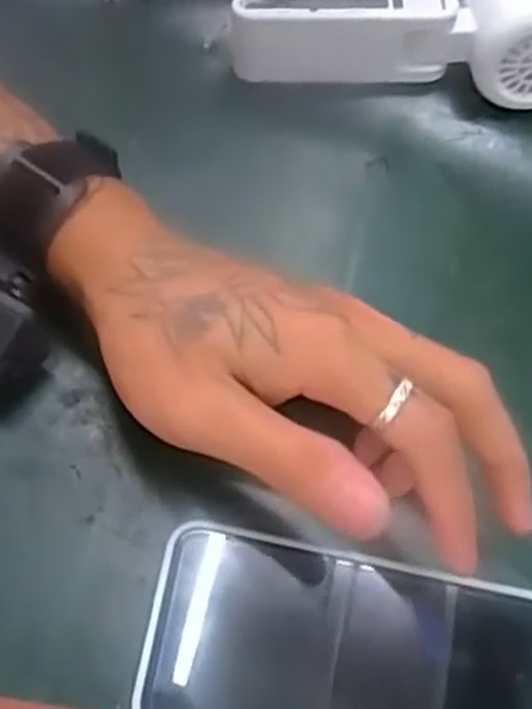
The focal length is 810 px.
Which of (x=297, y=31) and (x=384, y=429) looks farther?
(x=297, y=31)

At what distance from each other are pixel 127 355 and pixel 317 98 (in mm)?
181

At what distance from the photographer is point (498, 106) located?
15.23 inches

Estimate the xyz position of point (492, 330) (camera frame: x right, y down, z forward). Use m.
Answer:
(0.098, -0.012, 0.360)

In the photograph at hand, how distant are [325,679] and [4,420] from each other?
0.154 metres

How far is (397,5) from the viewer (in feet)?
1.184

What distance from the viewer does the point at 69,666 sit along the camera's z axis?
293 millimetres

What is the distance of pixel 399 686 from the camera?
295 millimetres

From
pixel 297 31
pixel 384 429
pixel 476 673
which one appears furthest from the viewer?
pixel 297 31

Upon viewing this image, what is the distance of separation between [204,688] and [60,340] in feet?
0.459

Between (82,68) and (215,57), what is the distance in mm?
66

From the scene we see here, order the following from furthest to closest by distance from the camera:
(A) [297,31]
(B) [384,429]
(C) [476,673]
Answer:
(A) [297,31]
(C) [476,673]
(B) [384,429]

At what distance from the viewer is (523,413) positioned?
34.7 cm

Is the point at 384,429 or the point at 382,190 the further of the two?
the point at 382,190

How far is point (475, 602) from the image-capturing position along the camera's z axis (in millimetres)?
307

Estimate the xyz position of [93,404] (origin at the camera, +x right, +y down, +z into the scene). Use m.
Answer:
(-0.070, 0.019, 0.324)

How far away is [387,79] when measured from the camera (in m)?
0.386

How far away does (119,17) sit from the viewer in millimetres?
392

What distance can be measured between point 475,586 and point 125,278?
0.169m

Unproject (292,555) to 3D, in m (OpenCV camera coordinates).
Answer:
(0.009, 0.073, 0.305)

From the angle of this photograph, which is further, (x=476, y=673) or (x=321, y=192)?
(x=321, y=192)

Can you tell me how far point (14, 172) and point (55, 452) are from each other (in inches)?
4.32

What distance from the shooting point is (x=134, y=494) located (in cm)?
31.5
